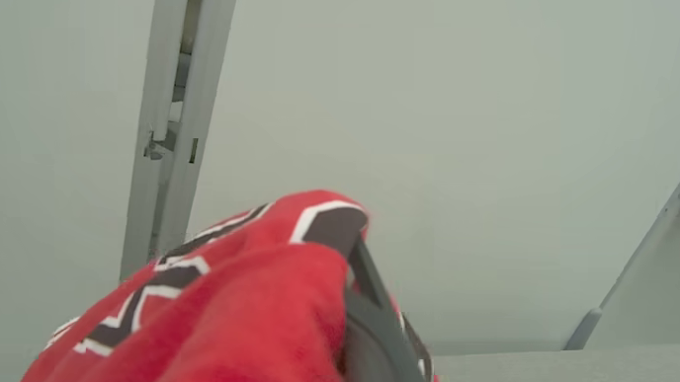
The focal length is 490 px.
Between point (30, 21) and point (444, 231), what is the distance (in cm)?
66.6

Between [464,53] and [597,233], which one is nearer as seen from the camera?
[464,53]

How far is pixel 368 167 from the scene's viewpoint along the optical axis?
0.723m

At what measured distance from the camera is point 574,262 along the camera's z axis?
1023 mm

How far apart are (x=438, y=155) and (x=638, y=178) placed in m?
0.473

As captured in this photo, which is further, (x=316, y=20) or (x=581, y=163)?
(x=581, y=163)

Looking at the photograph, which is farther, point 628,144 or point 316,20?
point 628,144

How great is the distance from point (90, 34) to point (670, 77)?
0.913 metres

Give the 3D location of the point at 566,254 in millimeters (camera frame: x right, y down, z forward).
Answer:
(453, 127, 999)

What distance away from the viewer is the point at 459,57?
0.689 metres

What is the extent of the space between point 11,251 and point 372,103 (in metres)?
0.508

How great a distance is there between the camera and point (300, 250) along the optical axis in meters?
0.085

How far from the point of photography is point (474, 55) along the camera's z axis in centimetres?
69.7

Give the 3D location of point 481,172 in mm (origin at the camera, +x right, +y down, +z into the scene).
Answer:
(231, -30, 808)

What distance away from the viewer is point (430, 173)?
30.36 inches

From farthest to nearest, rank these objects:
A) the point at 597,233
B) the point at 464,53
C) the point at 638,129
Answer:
the point at 597,233, the point at 638,129, the point at 464,53

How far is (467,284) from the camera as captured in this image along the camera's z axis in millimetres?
936

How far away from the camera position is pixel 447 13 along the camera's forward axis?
0.649 meters

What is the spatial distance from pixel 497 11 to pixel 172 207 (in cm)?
51.7

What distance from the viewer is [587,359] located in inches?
26.76

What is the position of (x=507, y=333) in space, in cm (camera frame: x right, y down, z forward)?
(35.8, 30.5, 106.2)

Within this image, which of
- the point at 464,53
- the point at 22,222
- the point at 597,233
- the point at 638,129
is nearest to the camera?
the point at 22,222

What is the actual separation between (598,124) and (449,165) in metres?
0.290
